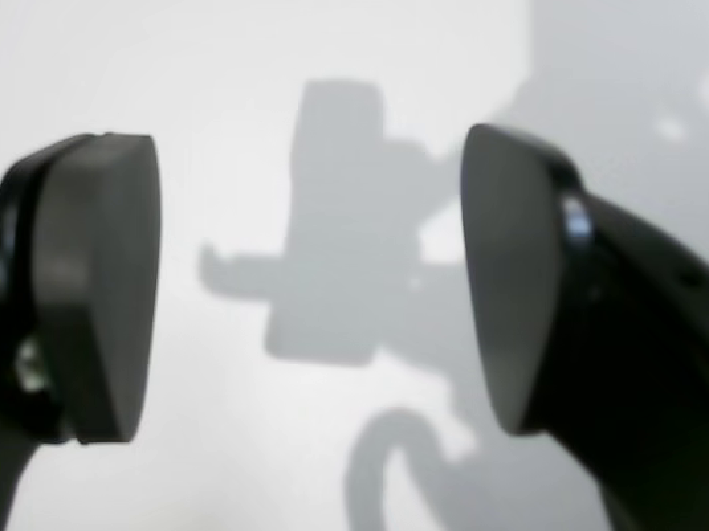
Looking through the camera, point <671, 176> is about 19.9 centimetres away.
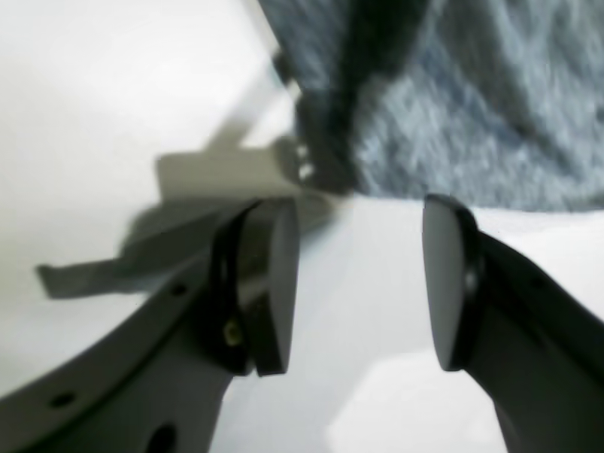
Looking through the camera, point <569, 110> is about 13.1 centimetres away.
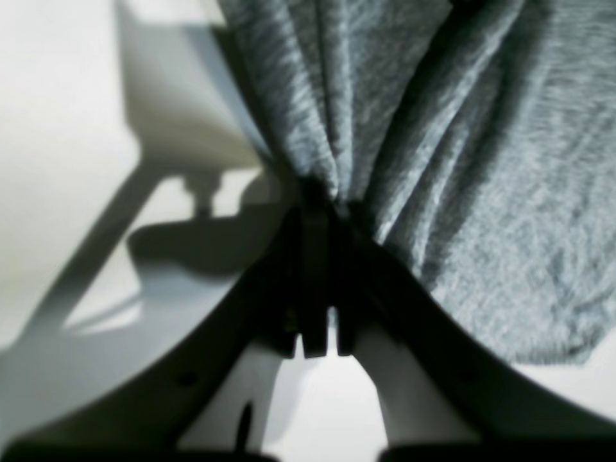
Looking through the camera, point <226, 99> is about 10.4 centimetres away.
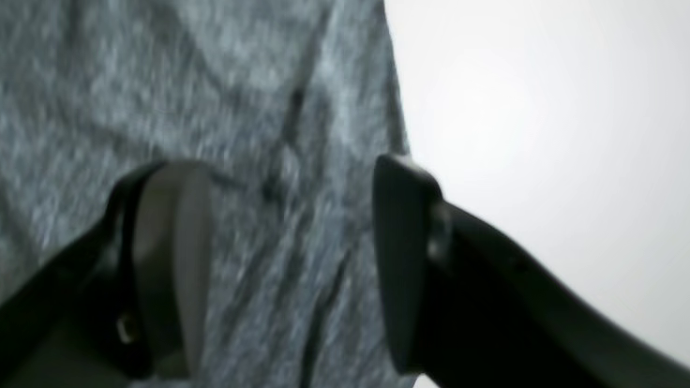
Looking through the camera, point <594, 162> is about 25.4 centimetres away.
